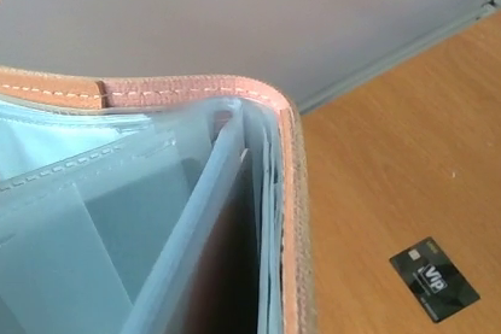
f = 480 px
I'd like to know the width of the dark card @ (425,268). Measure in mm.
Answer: 51 mm.
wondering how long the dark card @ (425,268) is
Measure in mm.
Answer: 79 mm.
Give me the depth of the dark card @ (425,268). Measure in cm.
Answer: 49.5 cm.
